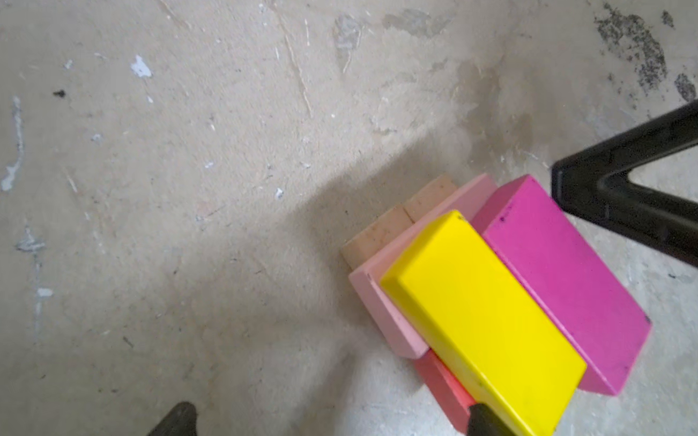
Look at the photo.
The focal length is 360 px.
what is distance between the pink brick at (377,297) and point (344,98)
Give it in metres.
0.084 metres
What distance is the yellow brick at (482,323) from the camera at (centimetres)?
10.1 centimetres
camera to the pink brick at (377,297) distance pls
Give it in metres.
0.110 metres
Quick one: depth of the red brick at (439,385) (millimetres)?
114 millimetres
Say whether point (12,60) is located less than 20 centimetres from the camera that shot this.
Yes
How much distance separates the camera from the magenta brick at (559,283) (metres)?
0.112 metres
